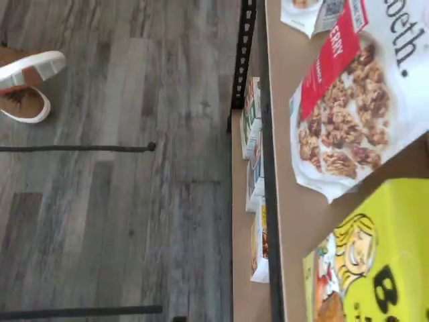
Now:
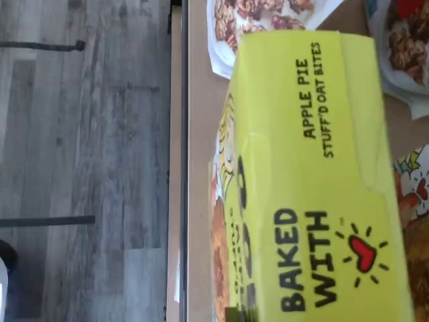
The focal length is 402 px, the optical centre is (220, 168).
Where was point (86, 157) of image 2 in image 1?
[155, 248]
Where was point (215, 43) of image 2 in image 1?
[300, 162]
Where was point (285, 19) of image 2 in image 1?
[364, 149]
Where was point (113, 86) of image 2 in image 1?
[180, 181]
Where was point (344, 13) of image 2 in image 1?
hidden
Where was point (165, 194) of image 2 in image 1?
[229, 283]
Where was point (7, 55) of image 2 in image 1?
[89, 157]
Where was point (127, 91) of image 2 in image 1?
[192, 185]
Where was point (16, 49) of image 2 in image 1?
[97, 152]
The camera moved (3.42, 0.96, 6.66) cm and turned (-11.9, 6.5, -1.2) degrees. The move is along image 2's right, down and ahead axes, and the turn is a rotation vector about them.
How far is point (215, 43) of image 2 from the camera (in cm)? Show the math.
Match in image 1: (300, 162)
Lens distortion: small
With the camera's turn undone = (300, 162) rotated by (11.9, -6.5, 1.2) degrees = (256, 79)
Disparity in x = 256 - 215 = 41 px
Pixels from centre = 256 - 220 = 36 px
Depth = (focal length * move right - pixels from centre * move ahead) / disparity = (402 * 3.42 - 36 * 6.66) / 41 = (1374.84 - 239.76) / 41 = 1135.08 / 41 = 27.7 cm
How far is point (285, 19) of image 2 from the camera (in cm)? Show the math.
Match in image 1: (364, 149)
Lens distortion: small
With the camera's turn undone = (364, 149) rotated by (11.9, -6.5, 1.2) degrees = (319, 68)
Disparity in y = 68 - 19 = 49 px
Pixels from centre = 68 - 168 = -100 px
Depth = (focal length * move down - pixels from centre * move ahead) / disparity = (402 * 0.96 - (-100) * 6.66) / 49 = (385.92 - (-666)) / 49 = 1051.92 / 49 = 21.5 cm
